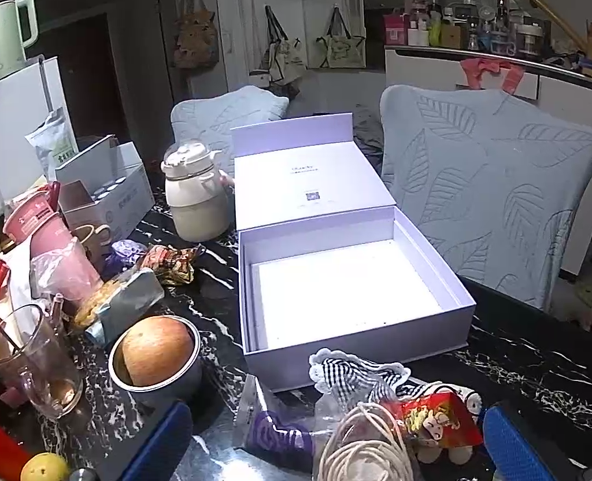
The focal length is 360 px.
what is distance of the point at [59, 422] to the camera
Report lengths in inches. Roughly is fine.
Approximately 12 in
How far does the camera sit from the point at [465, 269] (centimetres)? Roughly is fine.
Approximately 62 cm
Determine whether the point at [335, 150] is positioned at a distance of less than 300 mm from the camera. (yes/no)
No
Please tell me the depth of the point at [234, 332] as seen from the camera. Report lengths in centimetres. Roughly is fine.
Approximately 39 cm
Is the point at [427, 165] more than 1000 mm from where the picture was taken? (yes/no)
No
